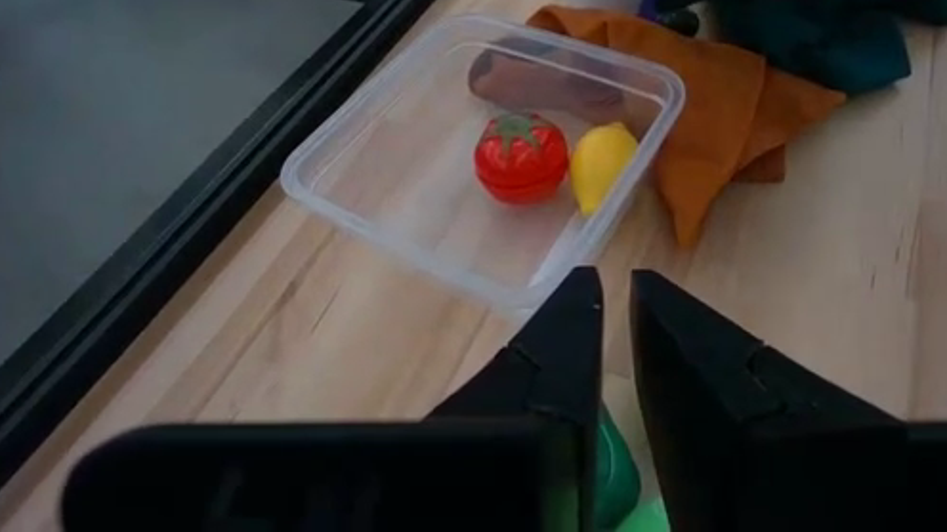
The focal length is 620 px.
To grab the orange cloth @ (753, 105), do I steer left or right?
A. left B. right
B
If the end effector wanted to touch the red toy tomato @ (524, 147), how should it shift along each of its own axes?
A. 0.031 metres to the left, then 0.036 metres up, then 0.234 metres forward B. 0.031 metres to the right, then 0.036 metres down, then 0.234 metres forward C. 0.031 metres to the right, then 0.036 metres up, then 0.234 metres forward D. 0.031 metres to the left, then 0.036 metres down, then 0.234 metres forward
D
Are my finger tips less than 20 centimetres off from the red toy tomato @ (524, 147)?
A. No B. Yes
A
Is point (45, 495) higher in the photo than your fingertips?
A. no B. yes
A
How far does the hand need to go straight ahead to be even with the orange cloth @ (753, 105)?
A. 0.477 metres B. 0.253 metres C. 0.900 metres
B
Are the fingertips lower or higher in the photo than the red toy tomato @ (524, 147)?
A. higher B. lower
B
